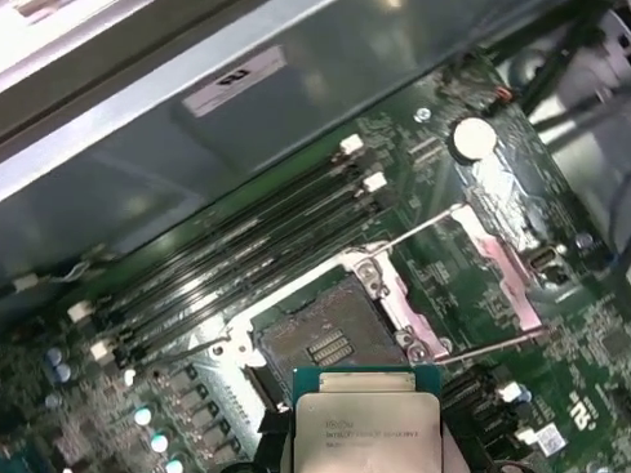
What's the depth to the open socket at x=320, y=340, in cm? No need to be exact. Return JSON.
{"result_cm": 25}
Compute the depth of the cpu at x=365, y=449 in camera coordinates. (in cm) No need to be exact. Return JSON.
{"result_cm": 15}
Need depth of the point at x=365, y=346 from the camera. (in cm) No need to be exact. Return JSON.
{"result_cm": 25}
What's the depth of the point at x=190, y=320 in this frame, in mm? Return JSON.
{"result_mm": 254}
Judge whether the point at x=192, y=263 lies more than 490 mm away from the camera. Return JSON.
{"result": false}
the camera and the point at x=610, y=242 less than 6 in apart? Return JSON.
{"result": false}
